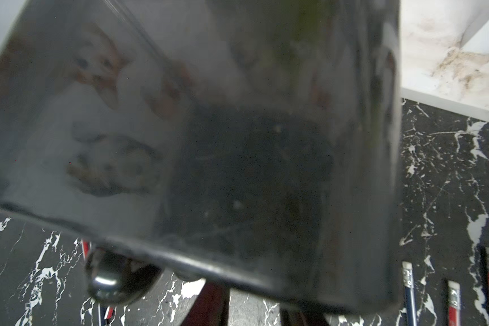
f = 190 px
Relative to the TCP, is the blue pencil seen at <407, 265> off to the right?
Yep
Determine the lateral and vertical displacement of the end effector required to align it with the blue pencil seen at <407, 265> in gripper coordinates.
Right 5.7 in, then down 3.1 in
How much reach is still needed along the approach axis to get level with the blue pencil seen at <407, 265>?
2.3 in
